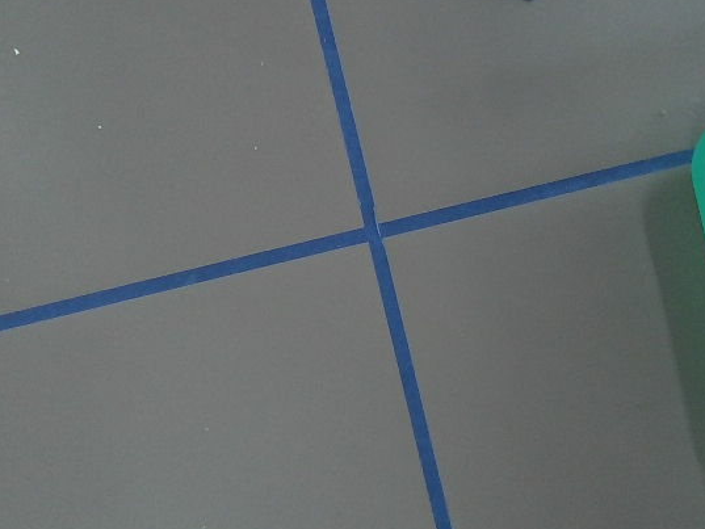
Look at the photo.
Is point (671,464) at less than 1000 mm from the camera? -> yes
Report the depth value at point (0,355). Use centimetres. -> Roughly 42.9 cm.
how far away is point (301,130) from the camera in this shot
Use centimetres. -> That's 42.7 cm.
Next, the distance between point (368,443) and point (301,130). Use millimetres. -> Just about 208 mm.
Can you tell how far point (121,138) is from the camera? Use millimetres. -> Its depth is about 434 mm.
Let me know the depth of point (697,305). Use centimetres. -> Close to 40.3 cm.
